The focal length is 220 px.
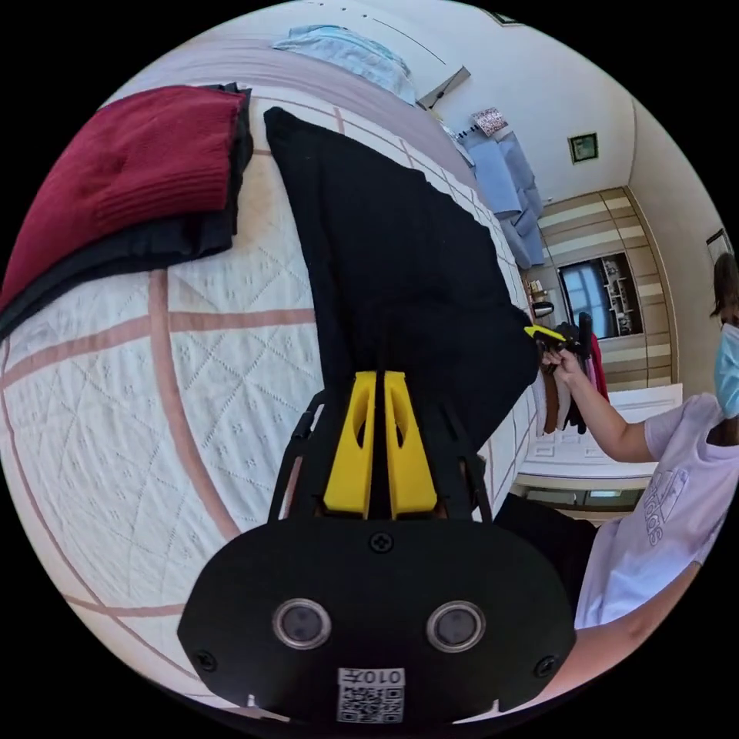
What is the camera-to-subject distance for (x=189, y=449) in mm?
99

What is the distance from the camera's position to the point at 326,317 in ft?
0.54

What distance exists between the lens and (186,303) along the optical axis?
101 mm

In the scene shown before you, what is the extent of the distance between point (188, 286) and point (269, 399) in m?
0.10

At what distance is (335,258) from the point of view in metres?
0.18

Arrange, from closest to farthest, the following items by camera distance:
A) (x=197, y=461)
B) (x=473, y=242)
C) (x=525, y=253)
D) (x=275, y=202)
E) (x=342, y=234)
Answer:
(x=197, y=461)
(x=275, y=202)
(x=342, y=234)
(x=473, y=242)
(x=525, y=253)

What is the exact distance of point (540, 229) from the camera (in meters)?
2.39

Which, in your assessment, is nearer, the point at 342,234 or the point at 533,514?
the point at 342,234

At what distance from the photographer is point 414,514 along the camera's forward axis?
0.06 metres

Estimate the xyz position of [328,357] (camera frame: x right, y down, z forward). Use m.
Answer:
(-0.034, -0.015, 0.165)

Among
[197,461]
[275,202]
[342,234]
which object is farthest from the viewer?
[342,234]

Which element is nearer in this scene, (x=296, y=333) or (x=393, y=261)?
(x=296, y=333)

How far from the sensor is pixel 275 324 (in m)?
0.14

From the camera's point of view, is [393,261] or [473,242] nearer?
[393,261]

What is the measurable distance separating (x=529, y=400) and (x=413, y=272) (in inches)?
25.42

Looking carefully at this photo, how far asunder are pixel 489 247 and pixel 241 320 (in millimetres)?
689

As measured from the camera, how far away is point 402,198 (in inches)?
10.62

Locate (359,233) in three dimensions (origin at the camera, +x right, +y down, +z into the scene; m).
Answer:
(-0.013, -0.156, 0.205)

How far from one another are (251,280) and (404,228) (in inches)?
9.05

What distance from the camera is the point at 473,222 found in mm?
479

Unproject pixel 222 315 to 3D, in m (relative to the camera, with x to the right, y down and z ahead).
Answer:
(-0.098, -0.041, 0.119)

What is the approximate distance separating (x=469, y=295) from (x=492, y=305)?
10.6cm

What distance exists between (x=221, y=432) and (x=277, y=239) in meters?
0.15
